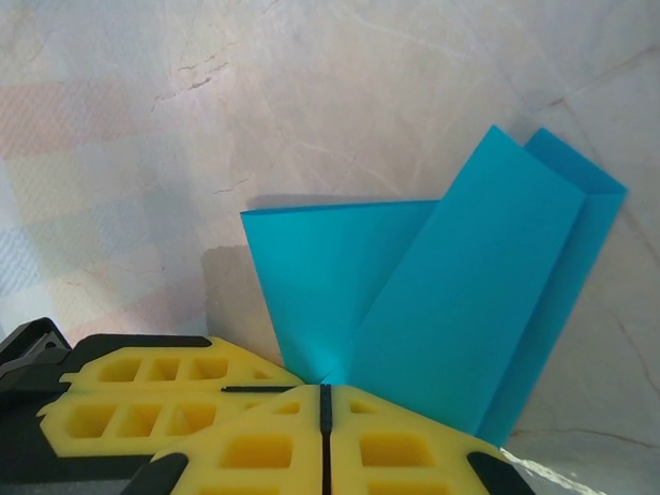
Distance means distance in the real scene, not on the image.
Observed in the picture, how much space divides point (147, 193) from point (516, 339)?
0.12 meters

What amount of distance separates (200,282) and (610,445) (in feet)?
0.37

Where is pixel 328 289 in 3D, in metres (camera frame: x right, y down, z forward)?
(0.000, 0.010, 0.097)

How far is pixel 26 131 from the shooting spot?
0.20 metres

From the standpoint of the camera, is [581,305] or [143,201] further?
[143,201]

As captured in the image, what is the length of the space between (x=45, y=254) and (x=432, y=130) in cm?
26.8

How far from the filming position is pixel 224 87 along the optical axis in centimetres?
9.8

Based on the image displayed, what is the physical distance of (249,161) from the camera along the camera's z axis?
101 mm

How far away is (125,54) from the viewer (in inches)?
4.72

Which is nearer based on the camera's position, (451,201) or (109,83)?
(451,201)

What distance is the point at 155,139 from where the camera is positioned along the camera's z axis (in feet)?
0.41

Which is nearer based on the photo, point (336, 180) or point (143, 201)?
point (336, 180)

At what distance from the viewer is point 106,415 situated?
0.10 m

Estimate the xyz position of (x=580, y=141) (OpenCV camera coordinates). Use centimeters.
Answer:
(3.3, -1.4, 5.7)

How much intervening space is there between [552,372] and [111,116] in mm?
144

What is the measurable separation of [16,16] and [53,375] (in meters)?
0.14

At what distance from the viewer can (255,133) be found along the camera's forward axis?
9.6cm

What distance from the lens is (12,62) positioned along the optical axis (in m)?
0.18

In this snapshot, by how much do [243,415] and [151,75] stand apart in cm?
9.4

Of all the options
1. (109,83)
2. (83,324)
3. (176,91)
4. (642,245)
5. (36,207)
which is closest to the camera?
(642,245)

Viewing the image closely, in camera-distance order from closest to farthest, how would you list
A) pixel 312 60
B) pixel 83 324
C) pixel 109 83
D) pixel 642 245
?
1. pixel 642 245
2. pixel 312 60
3. pixel 109 83
4. pixel 83 324

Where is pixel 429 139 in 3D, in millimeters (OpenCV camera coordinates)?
(16, -18, 70)

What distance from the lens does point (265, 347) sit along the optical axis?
0.12 metres
